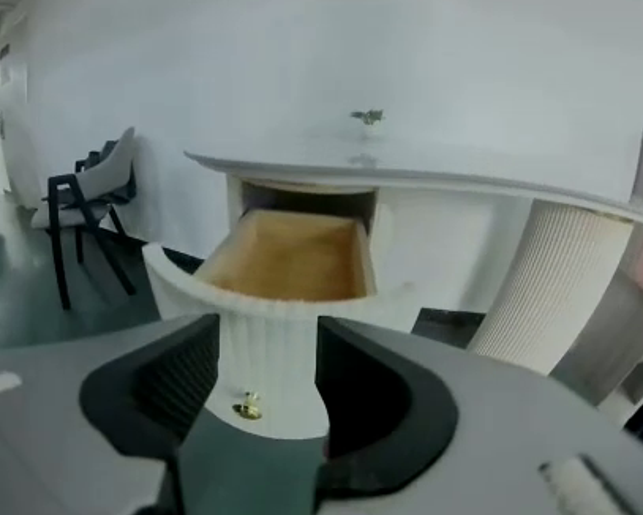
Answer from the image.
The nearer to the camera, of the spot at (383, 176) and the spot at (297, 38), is the spot at (383, 176).
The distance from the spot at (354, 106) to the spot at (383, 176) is 23 inches.
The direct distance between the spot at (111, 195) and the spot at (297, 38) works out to 41 inches.
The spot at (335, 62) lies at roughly 24 inches from the camera.
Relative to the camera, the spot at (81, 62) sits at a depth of 25 inches.
